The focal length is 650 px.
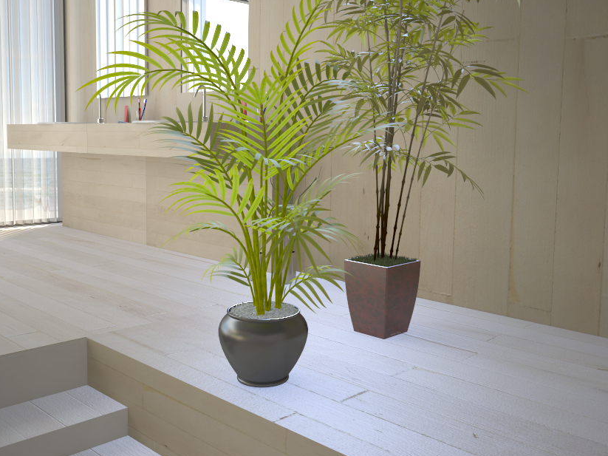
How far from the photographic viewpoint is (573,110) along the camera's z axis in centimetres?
238

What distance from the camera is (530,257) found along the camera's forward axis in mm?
2560

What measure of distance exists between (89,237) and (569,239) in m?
3.29

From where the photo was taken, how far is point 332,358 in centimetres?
212

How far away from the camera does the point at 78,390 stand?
2294 millimetres

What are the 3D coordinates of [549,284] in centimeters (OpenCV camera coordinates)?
(95, 22, 251)

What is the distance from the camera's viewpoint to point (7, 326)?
245 cm

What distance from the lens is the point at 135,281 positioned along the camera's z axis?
323cm

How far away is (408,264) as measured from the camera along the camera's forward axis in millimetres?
2338

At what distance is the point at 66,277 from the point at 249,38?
160 cm

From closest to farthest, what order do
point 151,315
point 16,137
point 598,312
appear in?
point 598,312 → point 151,315 → point 16,137

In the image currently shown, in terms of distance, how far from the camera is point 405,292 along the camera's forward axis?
92.7 inches

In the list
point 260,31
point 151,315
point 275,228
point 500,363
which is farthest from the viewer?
point 260,31

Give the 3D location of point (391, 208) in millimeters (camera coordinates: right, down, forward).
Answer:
(405, -89, 3027)

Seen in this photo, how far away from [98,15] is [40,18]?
0.53 m

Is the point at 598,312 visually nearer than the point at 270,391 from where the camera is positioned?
No

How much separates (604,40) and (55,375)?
2.24 meters

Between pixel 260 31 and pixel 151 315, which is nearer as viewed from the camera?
pixel 151 315

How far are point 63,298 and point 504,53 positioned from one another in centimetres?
211

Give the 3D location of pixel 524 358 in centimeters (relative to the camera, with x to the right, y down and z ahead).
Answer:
(72, 43, 214)

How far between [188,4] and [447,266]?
235 centimetres

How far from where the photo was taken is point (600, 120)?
2.32m

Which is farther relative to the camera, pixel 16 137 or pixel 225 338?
pixel 16 137
